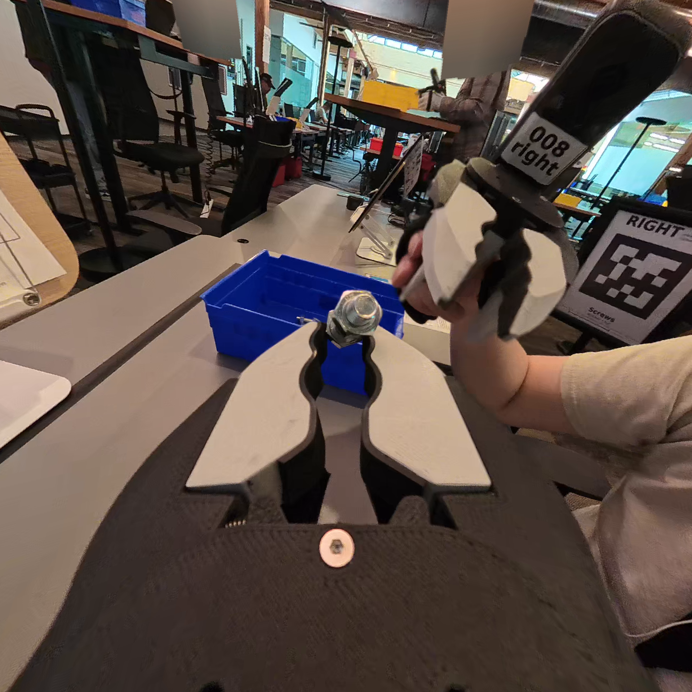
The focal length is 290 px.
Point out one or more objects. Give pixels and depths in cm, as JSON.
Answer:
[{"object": "bin", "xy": [262, 322], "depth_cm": 39.1}, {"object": "bolt", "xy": [354, 320], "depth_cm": 11.0}, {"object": "bench", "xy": [112, 325], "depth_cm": 45.7}, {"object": "framed sign", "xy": [636, 277], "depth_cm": 66.6}]

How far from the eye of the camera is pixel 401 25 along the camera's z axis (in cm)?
487.5

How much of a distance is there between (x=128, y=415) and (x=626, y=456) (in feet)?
2.293

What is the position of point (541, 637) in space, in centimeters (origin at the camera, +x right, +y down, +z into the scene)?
(2.7, 4.1, 4.1)

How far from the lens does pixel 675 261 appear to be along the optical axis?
2.001 ft

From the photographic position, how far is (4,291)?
255 mm

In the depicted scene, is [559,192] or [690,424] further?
[559,192]

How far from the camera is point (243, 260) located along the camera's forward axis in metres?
0.732

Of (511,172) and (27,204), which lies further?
(27,204)

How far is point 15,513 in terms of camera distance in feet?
0.831

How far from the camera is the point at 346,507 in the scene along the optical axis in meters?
0.315

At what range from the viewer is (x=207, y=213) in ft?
8.101

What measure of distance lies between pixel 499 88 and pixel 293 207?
1.534 metres

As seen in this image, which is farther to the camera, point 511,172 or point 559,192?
point 559,192

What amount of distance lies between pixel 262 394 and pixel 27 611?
0.300 metres

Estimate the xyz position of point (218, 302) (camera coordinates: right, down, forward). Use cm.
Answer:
(-18.9, -6.5, 43.3)

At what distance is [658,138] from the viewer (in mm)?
4641

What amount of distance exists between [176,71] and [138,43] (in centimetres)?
200.4
